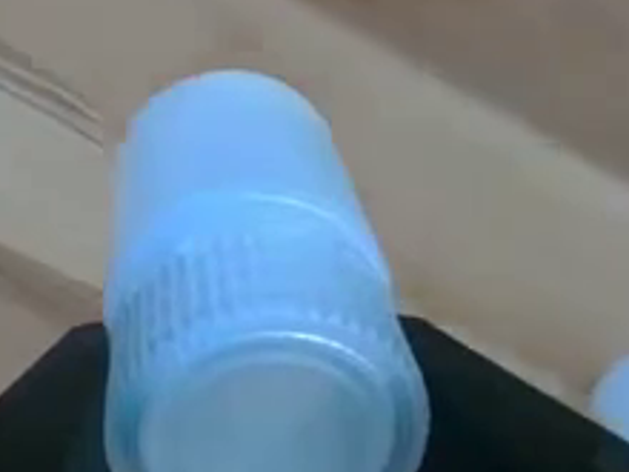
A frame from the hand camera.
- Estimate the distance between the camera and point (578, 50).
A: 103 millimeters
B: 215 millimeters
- B
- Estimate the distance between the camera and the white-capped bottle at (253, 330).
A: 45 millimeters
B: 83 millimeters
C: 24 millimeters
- B
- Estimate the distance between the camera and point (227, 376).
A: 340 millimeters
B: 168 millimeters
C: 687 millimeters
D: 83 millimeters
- D
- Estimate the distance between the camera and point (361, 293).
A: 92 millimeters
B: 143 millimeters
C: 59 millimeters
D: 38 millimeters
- A
